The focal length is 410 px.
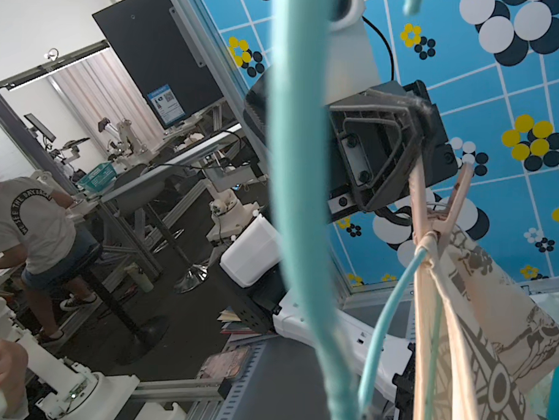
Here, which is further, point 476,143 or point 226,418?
point 226,418

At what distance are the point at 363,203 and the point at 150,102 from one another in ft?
2.33

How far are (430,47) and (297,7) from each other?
0.63 m

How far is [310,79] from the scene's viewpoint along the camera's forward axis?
0.05m

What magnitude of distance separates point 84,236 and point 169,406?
185.7 cm

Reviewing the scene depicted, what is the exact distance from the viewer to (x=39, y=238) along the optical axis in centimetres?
232.9

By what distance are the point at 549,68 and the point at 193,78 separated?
645 millimetres

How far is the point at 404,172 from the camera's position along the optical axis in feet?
0.70

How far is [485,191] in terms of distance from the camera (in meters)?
0.68

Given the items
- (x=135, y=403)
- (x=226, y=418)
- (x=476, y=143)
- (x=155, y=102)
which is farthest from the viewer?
(x=135, y=403)

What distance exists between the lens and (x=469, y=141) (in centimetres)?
64.5

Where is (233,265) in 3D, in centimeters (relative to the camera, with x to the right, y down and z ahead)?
(-5.1, 6.4, 52.1)

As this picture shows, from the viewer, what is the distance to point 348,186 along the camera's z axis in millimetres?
257

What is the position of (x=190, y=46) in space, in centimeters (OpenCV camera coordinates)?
(-16.6, -30.0, 83.1)

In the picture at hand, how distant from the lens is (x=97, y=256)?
2530mm

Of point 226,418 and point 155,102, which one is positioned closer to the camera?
point 226,418

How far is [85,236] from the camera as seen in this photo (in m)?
2.52

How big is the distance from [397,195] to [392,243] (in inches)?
24.14

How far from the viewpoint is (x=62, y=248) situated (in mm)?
2384

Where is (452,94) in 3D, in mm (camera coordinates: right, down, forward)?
(278, -172, 617)

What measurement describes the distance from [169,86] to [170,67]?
0.109 feet

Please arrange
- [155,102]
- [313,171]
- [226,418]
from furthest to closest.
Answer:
[155,102] → [226,418] → [313,171]
